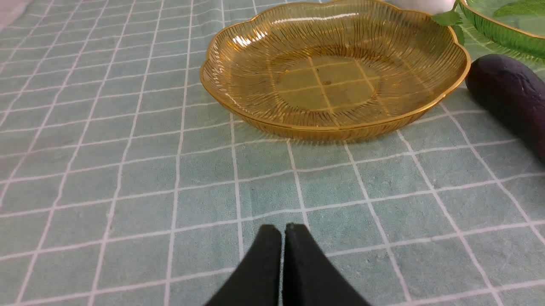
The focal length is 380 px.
Distance of pixel 429,102 from the lens in inches? Digits only.
=> 12.0
is pixel 232,157 closer than 8 in to the camera
=> no
What's the range from the camera to pixel 257,206 in inches? Digits only.
=> 11.1
checking depth order, pixel 368,284 or pixel 496,75 nearer the camera?
=> pixel 368,284
Distance of pixel 318,224 from the lens in inches? Digits only.
=> 10.5
i need the depth for pixel 278,111
(in inches) Digits only.
=> 14.3
